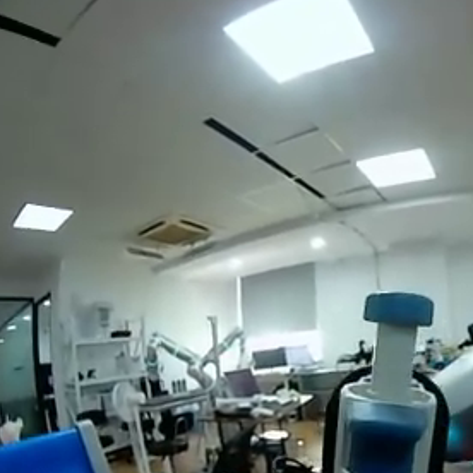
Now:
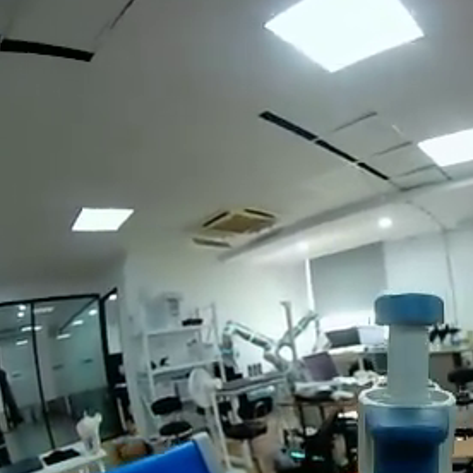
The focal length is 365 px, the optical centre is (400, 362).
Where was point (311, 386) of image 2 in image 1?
[231, 402]
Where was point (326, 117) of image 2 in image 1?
[269, 129]
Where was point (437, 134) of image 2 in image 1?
[377, 153]
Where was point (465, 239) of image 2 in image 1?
[396, 262]
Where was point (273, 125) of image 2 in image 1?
[216, 134]
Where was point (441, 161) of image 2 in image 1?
[377, 182]
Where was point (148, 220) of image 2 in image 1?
[86, 224]
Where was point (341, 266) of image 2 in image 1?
[271, 285]
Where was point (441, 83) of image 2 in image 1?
[384, 101]
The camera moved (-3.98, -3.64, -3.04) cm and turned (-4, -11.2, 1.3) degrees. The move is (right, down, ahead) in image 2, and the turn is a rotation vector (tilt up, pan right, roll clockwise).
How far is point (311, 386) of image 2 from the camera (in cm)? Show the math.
In image 1: (231, 402)
Lens distortion: too large to triangulate
Depth by eye ≈ 215.2 cm
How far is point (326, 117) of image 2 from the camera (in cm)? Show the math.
In image 1: (269, 129)
Lens distortion: too large to triangulate
Depth by eye ≈ 207.7 cm
